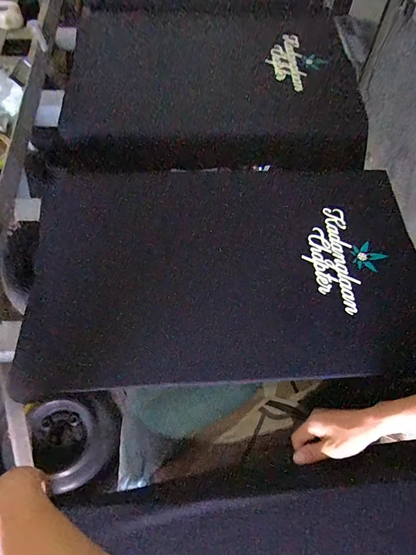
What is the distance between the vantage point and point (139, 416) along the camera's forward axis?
708 millimetres

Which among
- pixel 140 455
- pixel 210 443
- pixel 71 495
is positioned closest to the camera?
pixel 210 443

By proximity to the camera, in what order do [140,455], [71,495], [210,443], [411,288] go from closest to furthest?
[411,288]
[210,443]
[140,455]
[71,495]

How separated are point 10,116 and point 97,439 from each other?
0.78 metres

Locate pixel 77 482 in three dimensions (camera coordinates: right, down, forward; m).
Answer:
(-0.326, 0.535, 0.856)

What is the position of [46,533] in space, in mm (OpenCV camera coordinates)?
(-146, 239, 303)

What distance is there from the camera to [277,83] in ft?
2.89

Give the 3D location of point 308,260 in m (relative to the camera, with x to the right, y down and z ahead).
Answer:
(0.176, -0.018, 0.590)

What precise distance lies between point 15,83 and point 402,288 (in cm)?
82.5

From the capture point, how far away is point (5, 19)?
0.97 meters

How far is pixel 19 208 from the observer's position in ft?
2.25

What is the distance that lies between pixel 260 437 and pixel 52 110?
802 mm

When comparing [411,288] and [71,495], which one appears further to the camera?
[71,495]

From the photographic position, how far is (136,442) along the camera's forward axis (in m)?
0.70

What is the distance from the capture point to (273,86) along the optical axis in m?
0.91

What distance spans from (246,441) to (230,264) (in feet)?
1.07

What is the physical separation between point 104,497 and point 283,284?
732 mm

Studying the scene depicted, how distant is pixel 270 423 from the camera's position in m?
0.62

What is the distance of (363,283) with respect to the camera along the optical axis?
56.7 centimetres

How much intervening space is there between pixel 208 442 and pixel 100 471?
441 millimetres

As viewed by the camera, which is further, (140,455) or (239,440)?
(140,455)

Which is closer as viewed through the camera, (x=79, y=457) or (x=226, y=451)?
(x=226, y=451)

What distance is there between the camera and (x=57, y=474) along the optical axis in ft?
2.79
